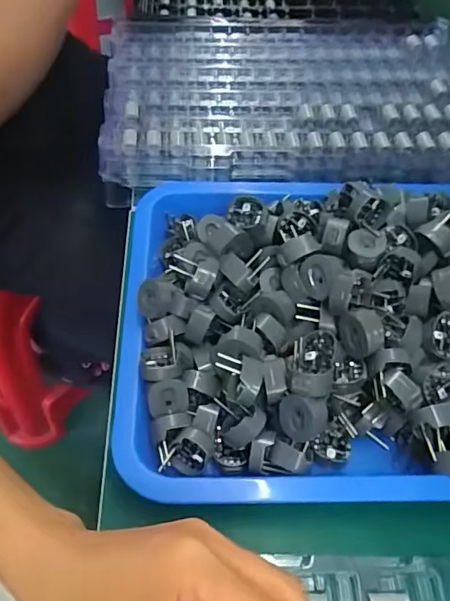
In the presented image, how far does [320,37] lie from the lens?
56.3cm

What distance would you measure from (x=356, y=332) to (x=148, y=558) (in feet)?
0.577

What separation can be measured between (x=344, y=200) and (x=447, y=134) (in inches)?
5.88

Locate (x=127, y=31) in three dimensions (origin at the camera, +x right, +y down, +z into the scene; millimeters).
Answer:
(-107, -291, 560)

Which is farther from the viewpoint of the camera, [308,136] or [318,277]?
[308,136]

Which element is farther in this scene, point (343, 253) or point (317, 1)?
point (317, 1)

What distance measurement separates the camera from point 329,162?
443mm

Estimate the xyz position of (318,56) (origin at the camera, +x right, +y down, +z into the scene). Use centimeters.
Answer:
(10.0, -26.0, 55.1)

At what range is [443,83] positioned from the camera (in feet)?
1.663

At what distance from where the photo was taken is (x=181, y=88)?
0.502 metres

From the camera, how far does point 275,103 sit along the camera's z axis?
19.16 inches

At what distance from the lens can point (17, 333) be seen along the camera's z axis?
0.901m

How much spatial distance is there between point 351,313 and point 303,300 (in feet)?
0.116

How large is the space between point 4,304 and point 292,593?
0.781 meters

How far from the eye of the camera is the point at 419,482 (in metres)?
0.278

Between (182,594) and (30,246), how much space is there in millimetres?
506

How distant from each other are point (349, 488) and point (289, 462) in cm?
3.6

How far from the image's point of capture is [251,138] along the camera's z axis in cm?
45.7

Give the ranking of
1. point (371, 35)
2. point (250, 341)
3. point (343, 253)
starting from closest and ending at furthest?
point (250, 341) → point (343, 253) → point (371, 35)

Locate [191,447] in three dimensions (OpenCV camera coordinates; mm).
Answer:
(-20, 88, 291)

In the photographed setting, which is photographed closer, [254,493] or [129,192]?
[254,493]

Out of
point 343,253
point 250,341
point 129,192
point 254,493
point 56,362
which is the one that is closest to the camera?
point 254,493

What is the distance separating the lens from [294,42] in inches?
21.99
